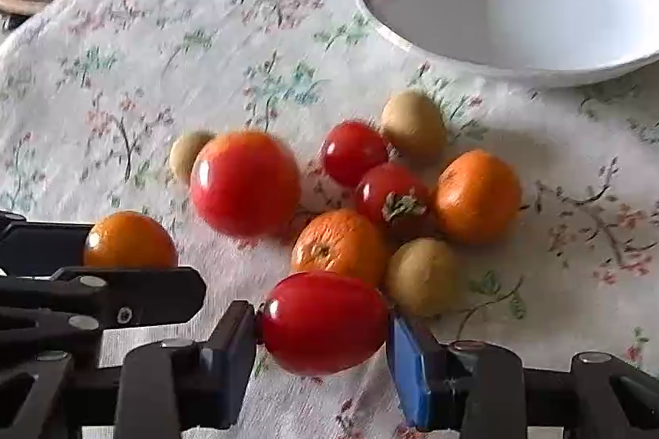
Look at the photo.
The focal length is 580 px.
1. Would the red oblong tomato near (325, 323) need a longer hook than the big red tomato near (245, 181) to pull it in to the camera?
no
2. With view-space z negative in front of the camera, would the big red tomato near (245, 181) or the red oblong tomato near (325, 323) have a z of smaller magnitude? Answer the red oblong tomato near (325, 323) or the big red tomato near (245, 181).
the red oblong tomato
